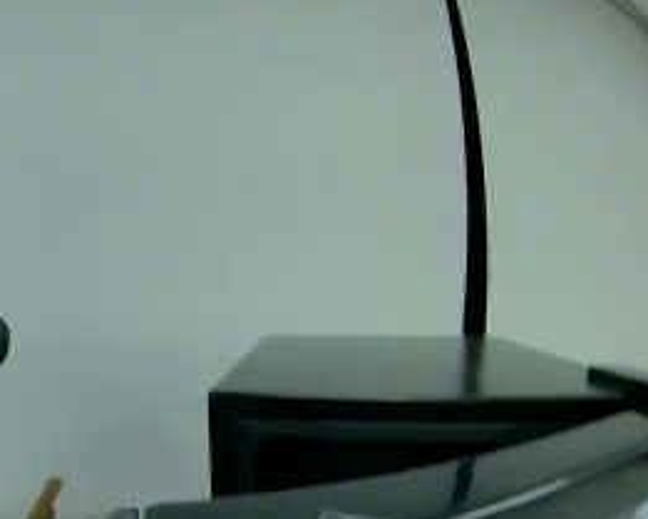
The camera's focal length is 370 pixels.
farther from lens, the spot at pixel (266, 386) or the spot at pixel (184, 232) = spot at pixel (184, 232)
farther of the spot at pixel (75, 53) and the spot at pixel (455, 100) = spot at pixel (455, 100)
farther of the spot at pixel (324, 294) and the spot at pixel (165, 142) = spot at pixel (324, 294)
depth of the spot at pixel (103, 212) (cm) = 71.9
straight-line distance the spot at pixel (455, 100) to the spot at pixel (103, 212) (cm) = 102.5
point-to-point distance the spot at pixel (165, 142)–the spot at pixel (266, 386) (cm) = 68.8
